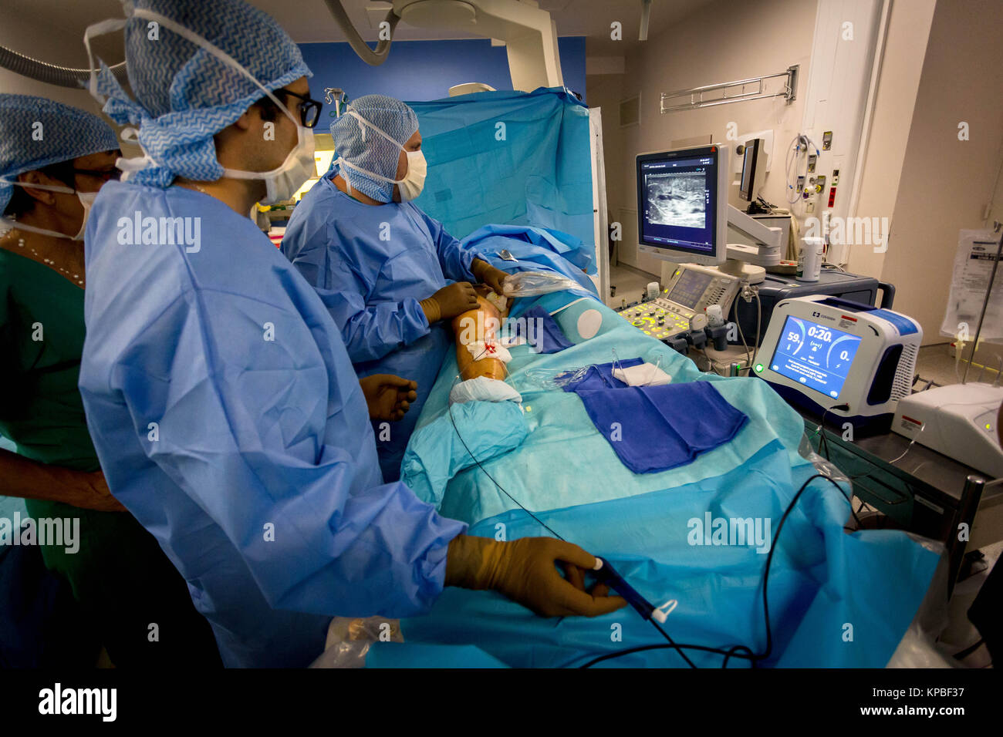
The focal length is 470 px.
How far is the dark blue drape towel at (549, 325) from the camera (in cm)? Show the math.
Opposite edges: (528, 309), (560, 351)
Real size ≈ 21.0 cm
Size in the image = √((560 - 528)² + (351 - 309)²) = 53 px
Depth = focal length × real size / size in the image = 470 × 21.0 / 53 = 186.2 cm
